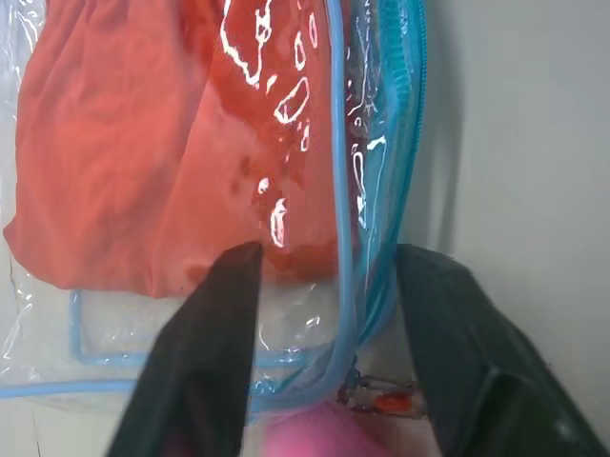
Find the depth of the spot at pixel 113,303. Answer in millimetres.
167 millimetres.
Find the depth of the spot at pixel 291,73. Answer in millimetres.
112 millimetres.
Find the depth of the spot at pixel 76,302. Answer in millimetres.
173 millimetres.
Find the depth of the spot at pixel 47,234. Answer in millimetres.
160 millimetres.
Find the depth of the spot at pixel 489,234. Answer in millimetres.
103 millimetres.
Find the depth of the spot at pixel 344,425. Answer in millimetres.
110 millimetres.
